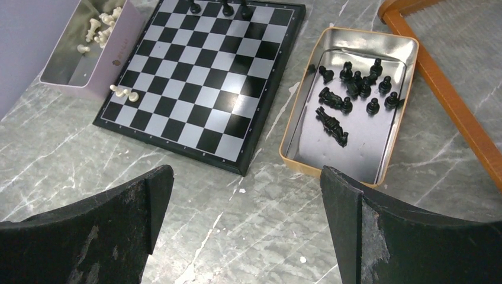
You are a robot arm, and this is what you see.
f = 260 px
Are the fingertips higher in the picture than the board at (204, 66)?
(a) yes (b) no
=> (b)
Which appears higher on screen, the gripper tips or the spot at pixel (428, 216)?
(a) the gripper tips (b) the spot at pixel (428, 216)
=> (a)
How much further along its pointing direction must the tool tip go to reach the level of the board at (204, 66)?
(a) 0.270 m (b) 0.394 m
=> (a)
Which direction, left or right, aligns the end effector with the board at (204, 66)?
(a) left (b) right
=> (a)
